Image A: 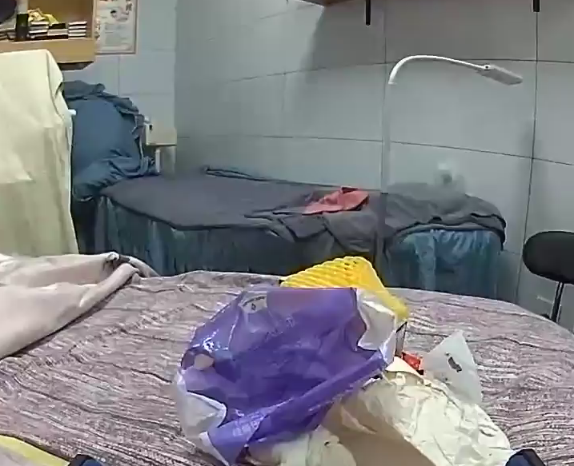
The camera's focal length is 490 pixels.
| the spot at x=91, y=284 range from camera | 76.3 centimeters |
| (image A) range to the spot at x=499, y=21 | 131.3 centimeters |
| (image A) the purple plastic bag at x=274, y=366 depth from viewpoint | 32.6 centimeters |
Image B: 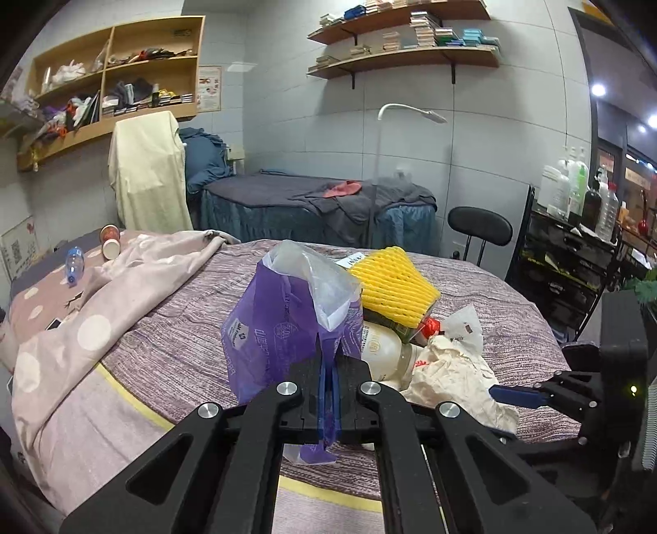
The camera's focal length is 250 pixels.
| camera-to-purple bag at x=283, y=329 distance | 12.1 centimeters |
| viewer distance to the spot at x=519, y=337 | 25.6 centimeters |
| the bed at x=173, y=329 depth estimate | 32.6 centimeters |
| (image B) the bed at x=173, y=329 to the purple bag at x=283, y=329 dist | 30.3 centimeters |
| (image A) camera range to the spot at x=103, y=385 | 43.6 centimeters |
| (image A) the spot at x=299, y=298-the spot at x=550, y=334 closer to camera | The spot at x=299, y=298 |
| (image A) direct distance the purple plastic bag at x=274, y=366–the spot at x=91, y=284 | 53.8 centimeters |
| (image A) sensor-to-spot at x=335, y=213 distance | 106.7 centimeters |
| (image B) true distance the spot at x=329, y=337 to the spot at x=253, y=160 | 279.6 centimeters |
